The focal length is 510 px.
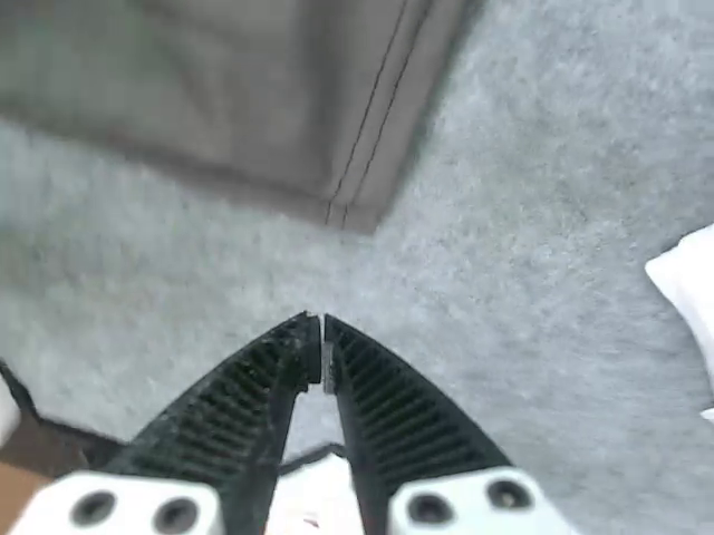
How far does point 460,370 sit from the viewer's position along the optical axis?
0.21 meters

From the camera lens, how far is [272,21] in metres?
0.15

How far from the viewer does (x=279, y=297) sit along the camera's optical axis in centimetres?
19.9

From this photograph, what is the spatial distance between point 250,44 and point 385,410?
0.12m

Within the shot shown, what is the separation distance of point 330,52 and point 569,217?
9.8 centimetres

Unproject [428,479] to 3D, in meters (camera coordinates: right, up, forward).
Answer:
(0.013, -0.035, 0.082)

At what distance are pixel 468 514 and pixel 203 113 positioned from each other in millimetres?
143

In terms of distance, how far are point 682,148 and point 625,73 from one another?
3.3cm

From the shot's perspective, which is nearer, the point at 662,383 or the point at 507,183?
the point at 507,183

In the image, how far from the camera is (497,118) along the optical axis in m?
0.16

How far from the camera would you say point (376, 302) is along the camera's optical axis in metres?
0.20

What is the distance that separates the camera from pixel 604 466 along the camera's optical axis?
233 mm

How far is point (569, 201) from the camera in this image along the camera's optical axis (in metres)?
0.17

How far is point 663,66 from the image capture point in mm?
153

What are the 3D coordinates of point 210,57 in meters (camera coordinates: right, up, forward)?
(-0.044, 0.064, 0.159)

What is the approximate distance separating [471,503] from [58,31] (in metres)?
0.17

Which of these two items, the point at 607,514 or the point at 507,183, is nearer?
the point at 507,183

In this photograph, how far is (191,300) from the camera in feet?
0.66

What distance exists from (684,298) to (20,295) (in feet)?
0.83

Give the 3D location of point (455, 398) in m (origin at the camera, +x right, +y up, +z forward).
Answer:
(0.045, -0.059, 0.219)

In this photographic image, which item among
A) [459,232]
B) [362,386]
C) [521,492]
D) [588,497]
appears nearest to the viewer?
[521,492]

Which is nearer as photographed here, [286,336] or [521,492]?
[521,492]

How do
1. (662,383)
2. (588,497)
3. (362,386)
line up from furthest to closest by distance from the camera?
(588,497) > (662,383) > (362,386)
